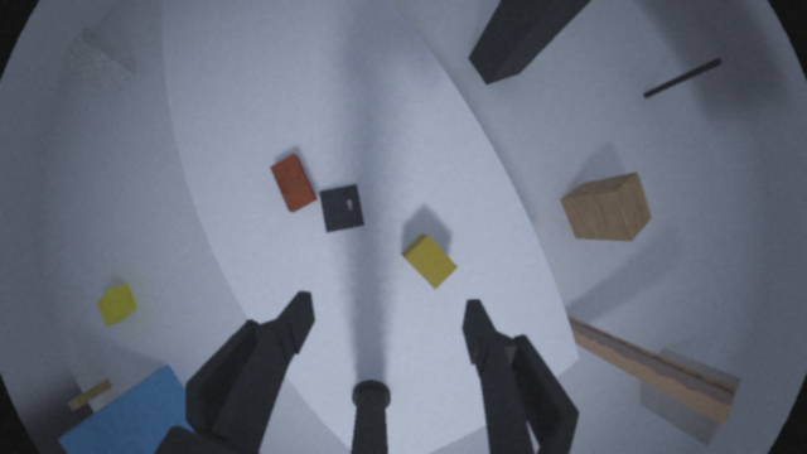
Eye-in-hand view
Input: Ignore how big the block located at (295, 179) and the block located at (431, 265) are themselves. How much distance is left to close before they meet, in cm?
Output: 20.2 centimetres
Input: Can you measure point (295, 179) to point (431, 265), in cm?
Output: 30.8 centimetres
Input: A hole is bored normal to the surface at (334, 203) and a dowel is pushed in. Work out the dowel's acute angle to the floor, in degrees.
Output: 90 deg
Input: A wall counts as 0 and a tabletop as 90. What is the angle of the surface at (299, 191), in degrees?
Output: 90 deg
